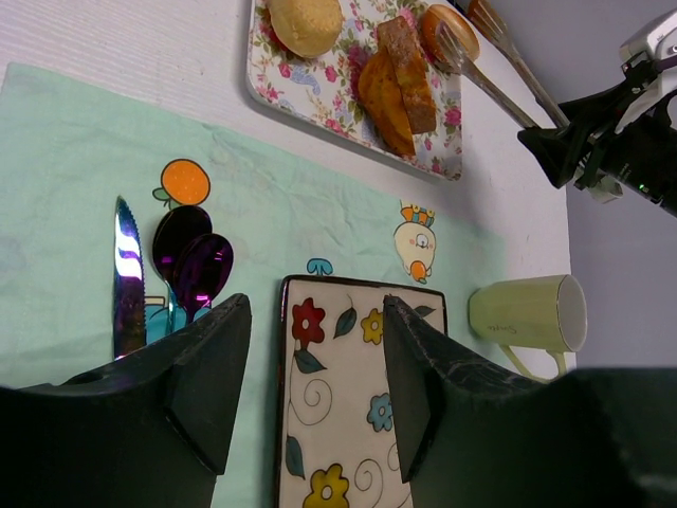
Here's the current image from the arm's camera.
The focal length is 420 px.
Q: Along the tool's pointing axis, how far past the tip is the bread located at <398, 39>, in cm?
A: 30.6 cm
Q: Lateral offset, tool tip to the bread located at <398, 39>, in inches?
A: 2.5 in to the right
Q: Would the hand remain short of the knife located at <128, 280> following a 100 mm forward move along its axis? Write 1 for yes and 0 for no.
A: 0
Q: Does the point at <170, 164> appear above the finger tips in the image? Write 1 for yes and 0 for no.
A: 1
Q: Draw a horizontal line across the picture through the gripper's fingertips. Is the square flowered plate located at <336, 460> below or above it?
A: below
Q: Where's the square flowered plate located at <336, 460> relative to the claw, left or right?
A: right
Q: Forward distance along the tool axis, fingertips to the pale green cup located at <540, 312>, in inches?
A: 5.9 in
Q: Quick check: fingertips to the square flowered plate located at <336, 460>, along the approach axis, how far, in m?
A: 0.006 m
